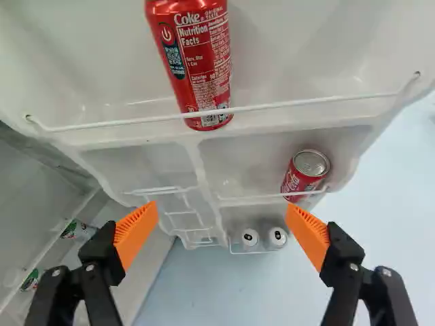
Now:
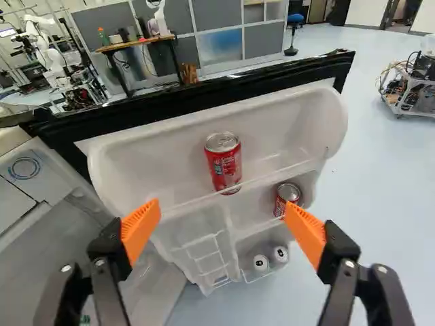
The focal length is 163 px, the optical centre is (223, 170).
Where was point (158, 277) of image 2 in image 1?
hidden
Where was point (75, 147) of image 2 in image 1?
out of view
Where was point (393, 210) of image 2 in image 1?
[382, 152]
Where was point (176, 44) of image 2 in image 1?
out of view
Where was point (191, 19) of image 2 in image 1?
out of view
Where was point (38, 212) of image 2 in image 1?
out of view
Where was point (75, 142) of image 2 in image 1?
out of view
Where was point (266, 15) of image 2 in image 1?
out of view
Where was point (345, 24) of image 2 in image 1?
out of view
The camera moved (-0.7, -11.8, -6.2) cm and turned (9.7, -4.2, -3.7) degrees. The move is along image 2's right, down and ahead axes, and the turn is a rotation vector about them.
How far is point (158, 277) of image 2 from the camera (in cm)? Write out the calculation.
Match in image 1: hidden, so can't triangulate
Depth ≈ 73.1 cm
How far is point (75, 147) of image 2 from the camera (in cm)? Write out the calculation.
Match in image 1: out of view, so can't triangulate
Depth ≈ 21.3 cm
